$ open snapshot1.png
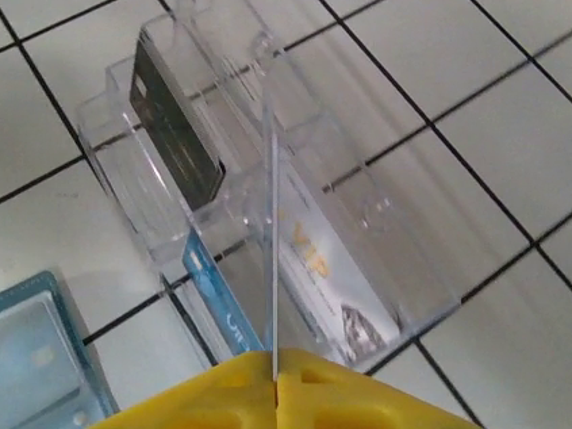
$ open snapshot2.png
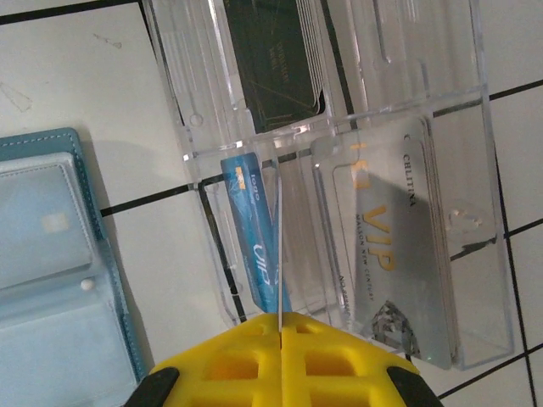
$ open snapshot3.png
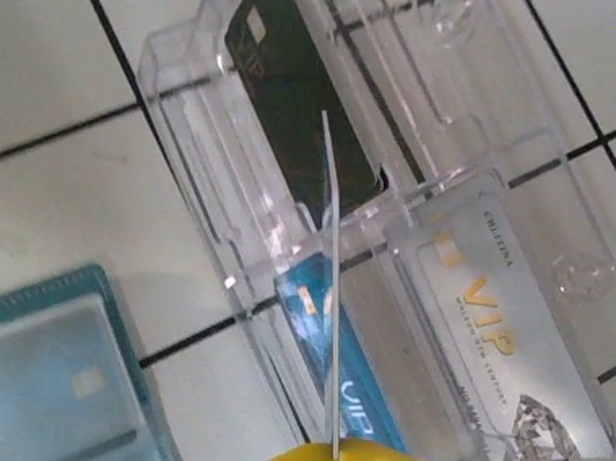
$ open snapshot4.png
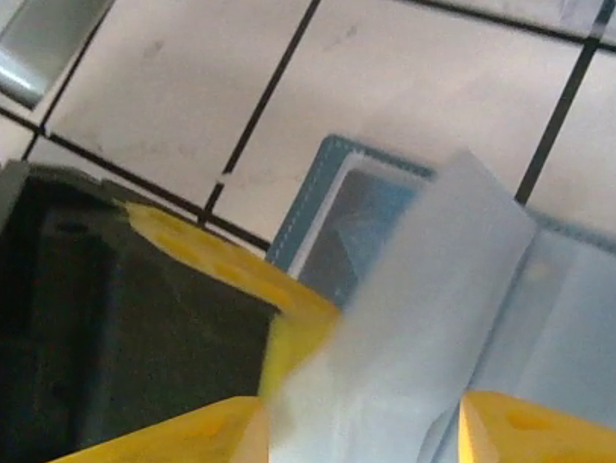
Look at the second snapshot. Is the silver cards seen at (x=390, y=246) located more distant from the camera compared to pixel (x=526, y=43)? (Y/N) N
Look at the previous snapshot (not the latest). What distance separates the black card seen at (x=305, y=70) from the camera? 22.0 cm
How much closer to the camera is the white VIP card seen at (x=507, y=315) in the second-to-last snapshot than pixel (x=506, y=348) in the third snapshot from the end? 5.8 cm
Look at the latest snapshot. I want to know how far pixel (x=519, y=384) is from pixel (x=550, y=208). 5.1 cm
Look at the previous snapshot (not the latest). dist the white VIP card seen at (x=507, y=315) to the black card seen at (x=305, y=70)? 10.5 cm
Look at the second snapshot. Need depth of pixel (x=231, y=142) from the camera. 18.7 cm
